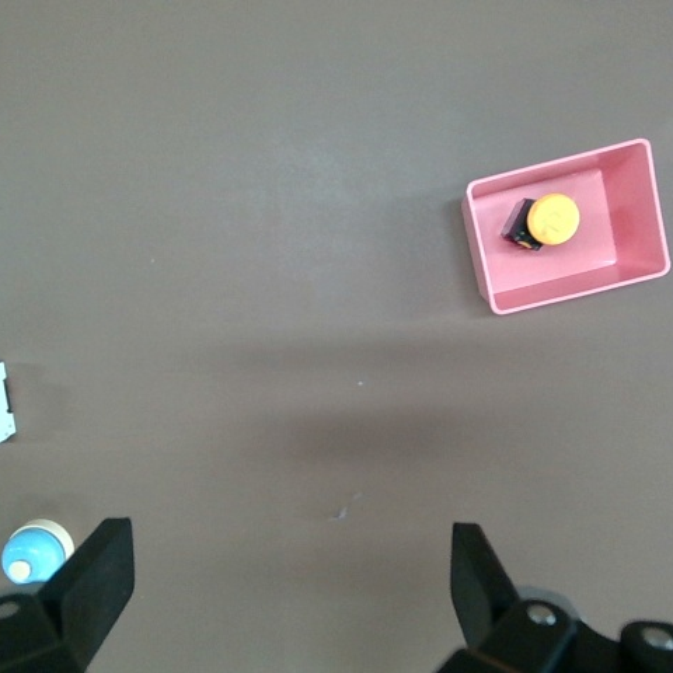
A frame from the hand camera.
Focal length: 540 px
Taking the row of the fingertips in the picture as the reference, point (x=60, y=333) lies above it.
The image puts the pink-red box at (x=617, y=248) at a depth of 49.3 centimeters.
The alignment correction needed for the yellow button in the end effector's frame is 18.1 centimeters right and 12.0 centimeters up.
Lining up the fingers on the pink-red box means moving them 27.4 centimeters right and 10.3 centimeters up.
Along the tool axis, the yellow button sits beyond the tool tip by 26.5 centimeters.
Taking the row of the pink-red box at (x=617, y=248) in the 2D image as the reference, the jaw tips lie below it.
